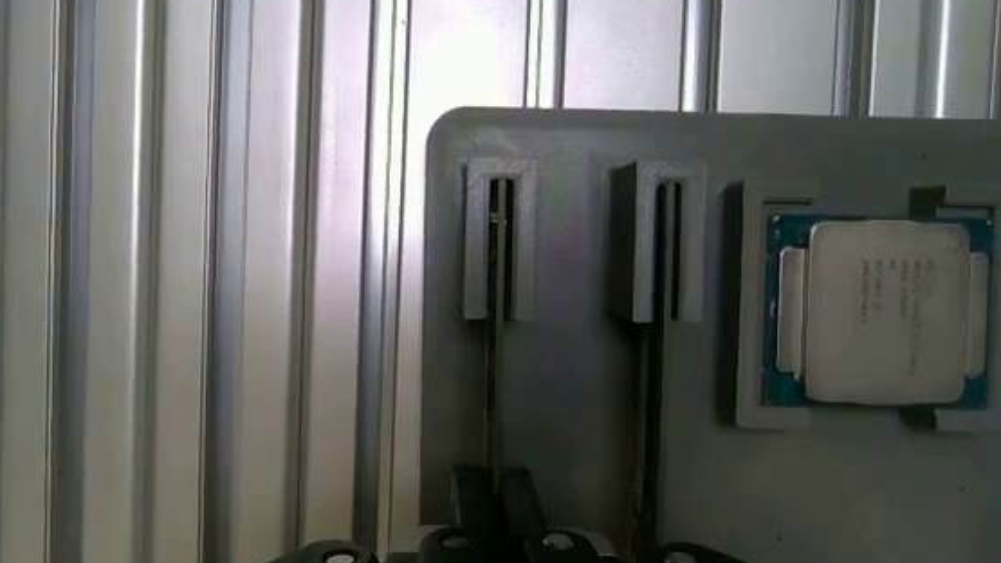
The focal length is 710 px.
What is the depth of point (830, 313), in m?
0.16
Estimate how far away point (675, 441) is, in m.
0.17
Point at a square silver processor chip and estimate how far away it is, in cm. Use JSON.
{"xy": [890, 291], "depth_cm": 16.0}
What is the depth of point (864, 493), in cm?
17.5
